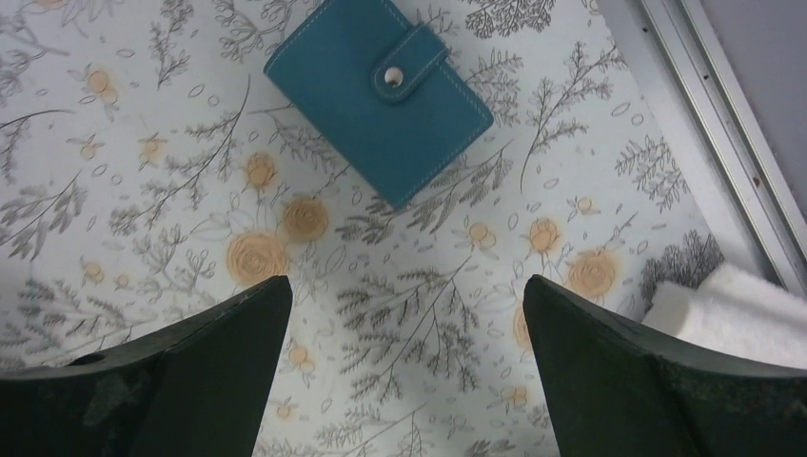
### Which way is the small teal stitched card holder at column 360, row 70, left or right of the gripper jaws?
left

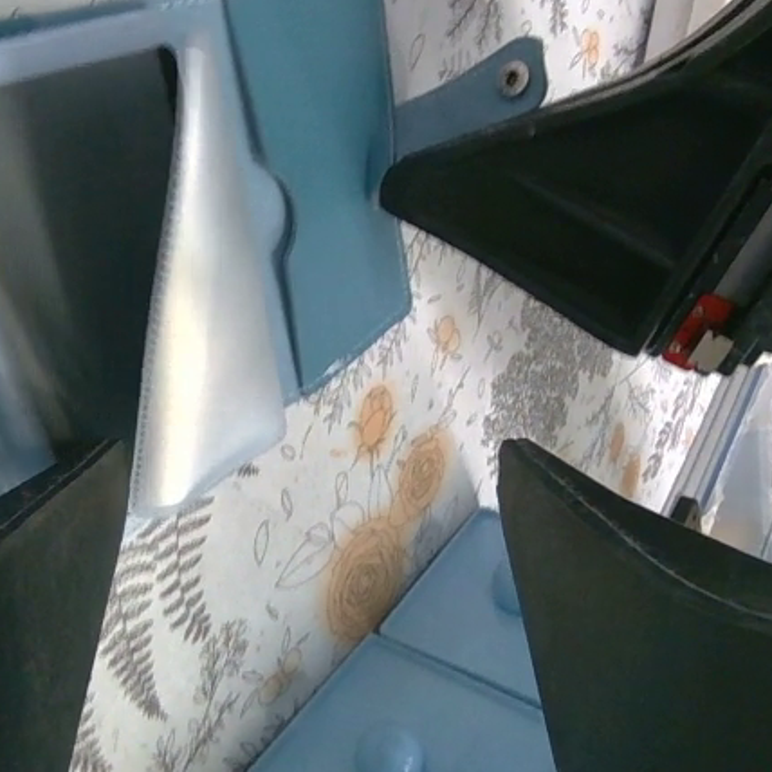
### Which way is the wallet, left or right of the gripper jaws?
left

